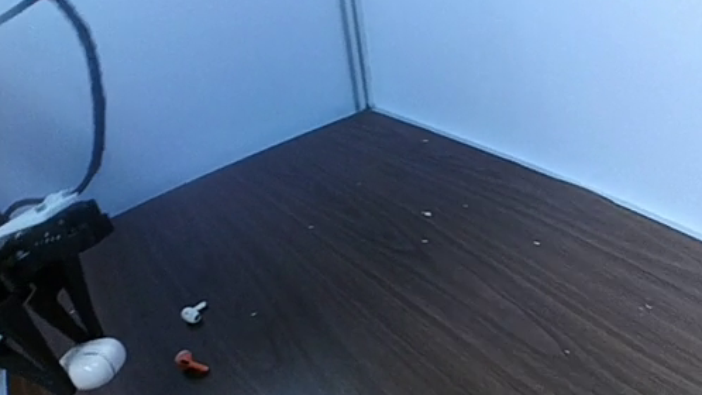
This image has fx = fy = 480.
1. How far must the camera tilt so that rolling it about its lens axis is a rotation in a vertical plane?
About 30 deg.
